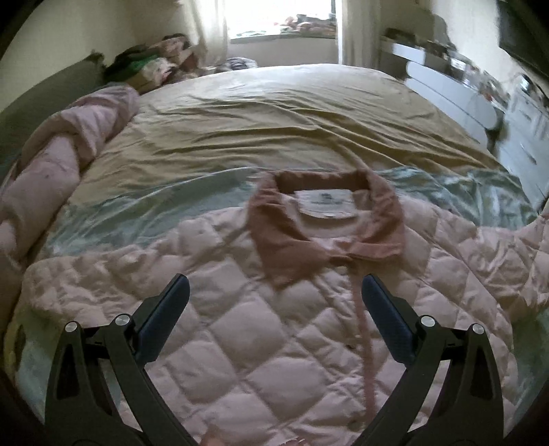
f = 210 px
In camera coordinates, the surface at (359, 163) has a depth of 40.2 centimetres.
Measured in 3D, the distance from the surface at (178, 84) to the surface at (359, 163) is 136.2 centimetres.
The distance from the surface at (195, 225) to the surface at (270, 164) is 20.8 centimetres.
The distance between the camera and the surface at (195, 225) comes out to 30.3 centimetres.
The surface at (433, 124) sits 51.8 centimetres from the camera.
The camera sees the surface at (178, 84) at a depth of 112.9 centimetres.
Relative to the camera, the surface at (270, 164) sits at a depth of 42.7 centimetres.
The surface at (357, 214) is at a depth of 30.3 centimetres.
